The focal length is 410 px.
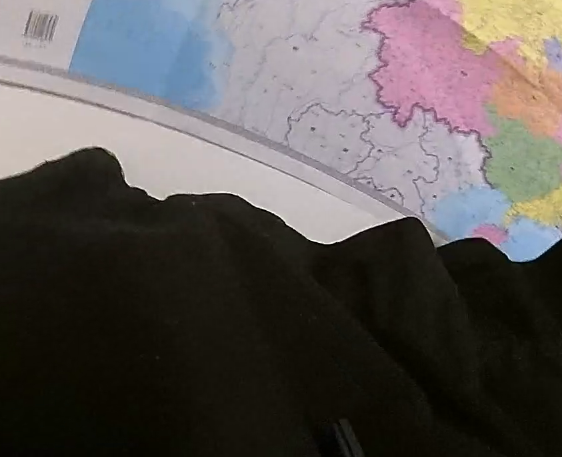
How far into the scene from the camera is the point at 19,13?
225 millimetres

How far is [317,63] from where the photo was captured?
26.8 centimetres

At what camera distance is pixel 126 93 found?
26.5 cm

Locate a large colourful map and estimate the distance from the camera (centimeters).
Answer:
(479, 37), 26.0 centimeters

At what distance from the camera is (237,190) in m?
0.302

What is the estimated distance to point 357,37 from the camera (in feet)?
0.857

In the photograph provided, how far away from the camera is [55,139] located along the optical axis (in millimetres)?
270

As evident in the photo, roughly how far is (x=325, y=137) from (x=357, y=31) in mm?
83

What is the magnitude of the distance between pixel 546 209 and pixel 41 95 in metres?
0.425

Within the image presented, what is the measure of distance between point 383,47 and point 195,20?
0.417ft

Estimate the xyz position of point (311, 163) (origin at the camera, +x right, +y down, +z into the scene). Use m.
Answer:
(0.023, -0.048, 0.300)

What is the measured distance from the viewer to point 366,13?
0.835ft

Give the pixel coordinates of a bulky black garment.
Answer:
[193, 352]

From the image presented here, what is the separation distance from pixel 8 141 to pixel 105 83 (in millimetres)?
93

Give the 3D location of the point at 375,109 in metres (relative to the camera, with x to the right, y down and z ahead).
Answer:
(0.068, -0.088, 0.284)

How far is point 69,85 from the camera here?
0.256 meters
